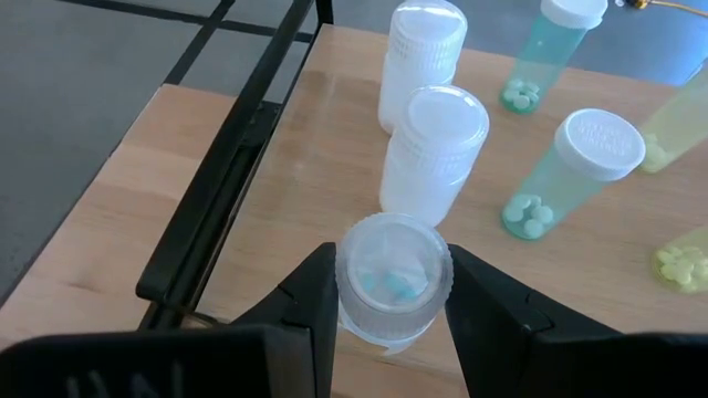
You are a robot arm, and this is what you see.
> The white ribbed cap @ <601, 149> narrower than 0.06 m?
A: Yes B: No
A
> In relation to the white bottle @ <428, 22>, is the white ribbed cap @ <601, 149> right or left in the image?
A: left B: right
B
> Picture-wise, is the white bottle @ <428, 22> up or down from the white ribbed cap @ <601, 149>?
A: down B: up
B
